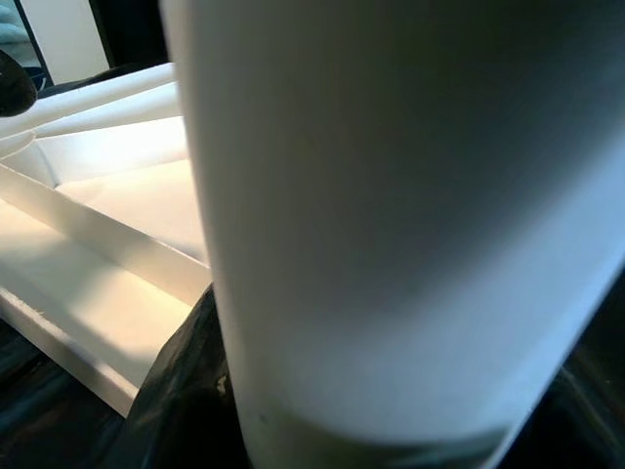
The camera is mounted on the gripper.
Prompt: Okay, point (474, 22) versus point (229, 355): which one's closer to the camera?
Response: Point (474, 22)

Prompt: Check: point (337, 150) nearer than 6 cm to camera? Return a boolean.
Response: True

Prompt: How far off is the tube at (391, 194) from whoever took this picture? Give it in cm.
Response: 4.7 cm

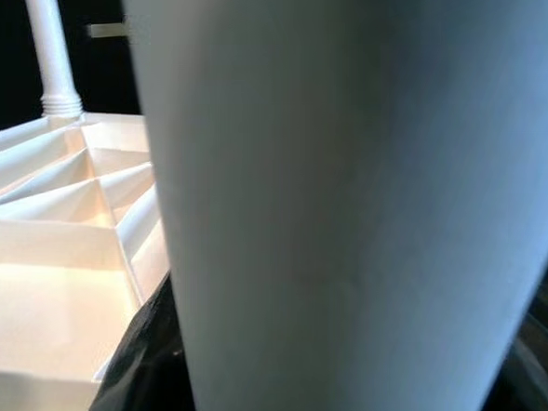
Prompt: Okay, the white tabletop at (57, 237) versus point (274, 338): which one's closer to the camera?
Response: Point (274, 338)

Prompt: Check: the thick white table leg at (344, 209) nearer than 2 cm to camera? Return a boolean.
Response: False

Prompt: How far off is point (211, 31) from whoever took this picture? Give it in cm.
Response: 4.2 cm

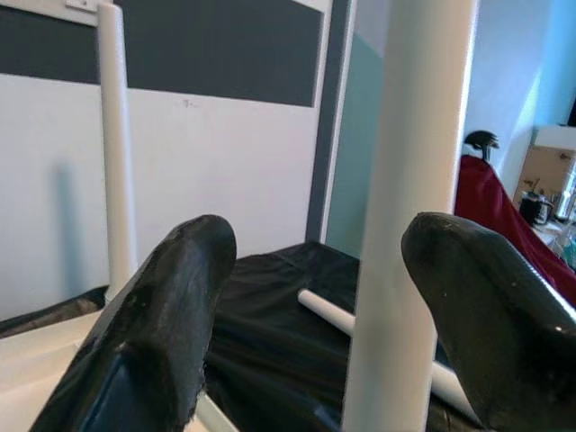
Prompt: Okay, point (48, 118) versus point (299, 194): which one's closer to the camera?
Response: Point (48, 118)

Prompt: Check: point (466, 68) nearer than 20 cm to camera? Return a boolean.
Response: True

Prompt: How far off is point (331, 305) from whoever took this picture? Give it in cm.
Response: 66.9 cm

